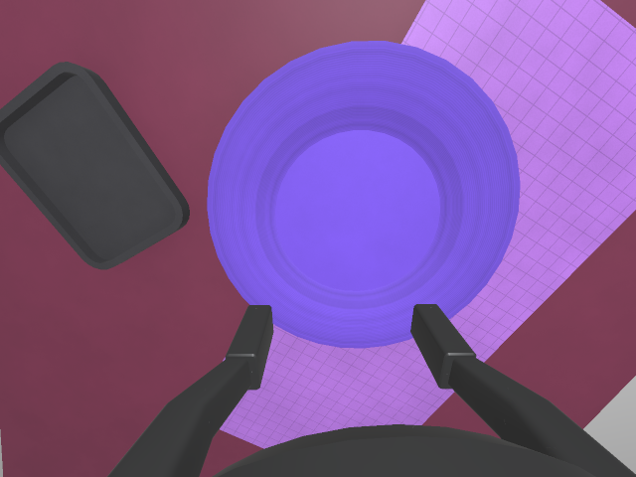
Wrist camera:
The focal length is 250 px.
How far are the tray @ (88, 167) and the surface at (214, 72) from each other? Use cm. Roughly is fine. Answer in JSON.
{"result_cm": 12}

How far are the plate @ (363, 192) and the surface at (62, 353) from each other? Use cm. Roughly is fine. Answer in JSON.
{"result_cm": 33}

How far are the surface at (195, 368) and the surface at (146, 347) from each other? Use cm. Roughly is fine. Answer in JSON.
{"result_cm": 5}

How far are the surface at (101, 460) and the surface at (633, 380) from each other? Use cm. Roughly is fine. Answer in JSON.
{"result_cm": 166}

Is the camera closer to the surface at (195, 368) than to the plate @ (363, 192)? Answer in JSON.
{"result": false}

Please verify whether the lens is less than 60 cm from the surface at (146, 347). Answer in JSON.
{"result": true}

